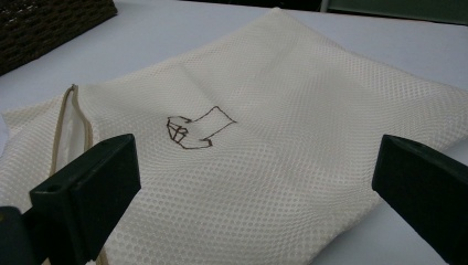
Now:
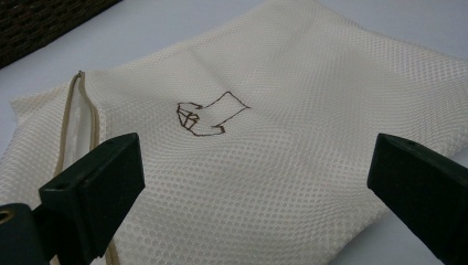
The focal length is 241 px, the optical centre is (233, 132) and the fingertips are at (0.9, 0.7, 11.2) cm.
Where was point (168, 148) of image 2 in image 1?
[158, 160]
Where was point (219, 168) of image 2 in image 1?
[205, 179]
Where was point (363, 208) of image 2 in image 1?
[337, 216]
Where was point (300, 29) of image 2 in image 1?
[285, 47]
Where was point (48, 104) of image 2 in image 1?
[40, 116]
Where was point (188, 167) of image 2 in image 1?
[176, 178]
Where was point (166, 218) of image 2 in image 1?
[154, 227]
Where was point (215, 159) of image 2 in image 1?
[202, 171]
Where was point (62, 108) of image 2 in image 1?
[54, 121]
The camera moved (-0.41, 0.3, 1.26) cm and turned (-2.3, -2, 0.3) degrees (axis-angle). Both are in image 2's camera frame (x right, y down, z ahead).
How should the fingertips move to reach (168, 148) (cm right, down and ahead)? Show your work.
Same point in image 1: (158, 160)
Lens distortion: small
Without the rotation = (158, 160) rotated by (2.3, 2, -0.3) degrees = (168, 150)
Shift in y = 150 − 148 = 2 px, too small to triangulate
Depth ≈ 17.8 cm
Right of the camera = (x − centre x) × depth ÷ focal length = (168 − 233) × 17.8 ÷ 241 = -4.8 cm
Down from the camera = (y − centre y) × depth ÷ focal length = (148 − 132) × 17.8 ÷ 241 = 1.2 cm
From the fingertips = (right, down, depth) − fingertips = (-4.8, 1.2, 17.8) − (0.9, 0.7, 11.2) = (-5.7, 0.5, 6.6) cm
Would the fingertips close on that exact spot? no
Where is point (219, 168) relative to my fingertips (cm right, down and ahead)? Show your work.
Same point in image 1: (205, 179)
Lens distortion: small
Without the rotation = (205, 179) rotated by (2.3, 2, -0.3) degrees = (214, 169)
Shift in x = 214 − 219 = -5 px, too small to triangulate
Depth ≈ 16.0 cm
Right of the camera = (x − centre x) × depth ÷ focal length = (219 − 233) × 16.0 ÷ 241 = -0.9 cm
Down from the camera = (y − centre y) × depth ÷ focal length = (168 − 132) × 16.0 ÷ 241 = 2.4 cm
From the fingertips = (right, down, depth) − fingertips = (-0.9, 2.4, 16.0) − (0.9, 0.7, 11.2) = (-1.8, 1.7, 4.8) cm
Would the fingertips close on that exact spot? no
